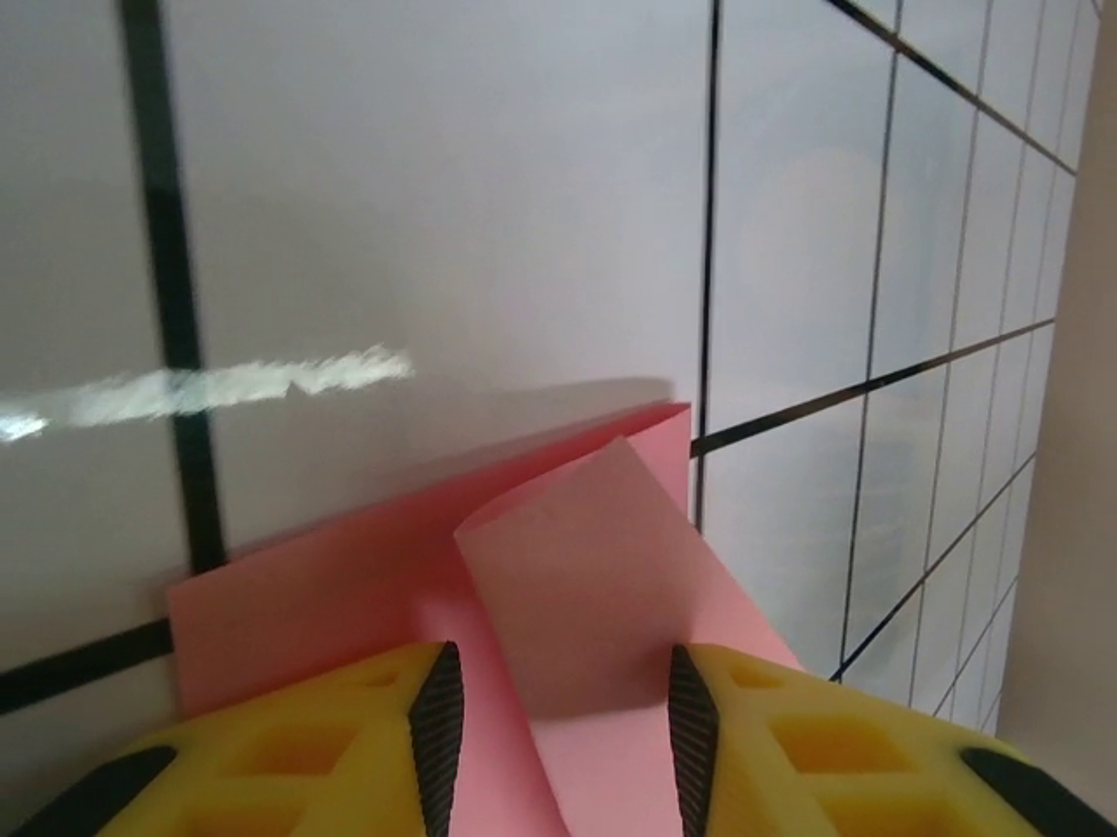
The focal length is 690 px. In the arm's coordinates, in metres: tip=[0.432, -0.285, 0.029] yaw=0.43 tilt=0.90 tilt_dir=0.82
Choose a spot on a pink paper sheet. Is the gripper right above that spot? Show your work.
Pink paper sheet: at (370, 583)
Where the gripper would land: (553, 668)
Gap right in the image ≈ -0.019 m
Gap up in the image ≈ 0.014 m
Image right, in the arm's axes = (cos(yaw), sin(yaw)) = (cos(0.43), sin(0.43)) = (0.909, 0.417)
Image up, in the arm's axes = (-sin(yaw), cos(yaw)) = (-0.417, 0.909)
Move = gap right * image right + gap up * image up = -0.019 * (0.909, 0.417) + 0.014 * (-0.417, 0.909) = (-0.023, 0.005) m
Goal = tip + move = (0.432, -0.285) + (-0.023, 0.005) = (0.409, -0.280) m
Length of the move = sqrt((-0.023)^2 + 0.005^2) = 0.024 m
Lined up (within 0.02 m)? 0.024 >= 0.02, so no
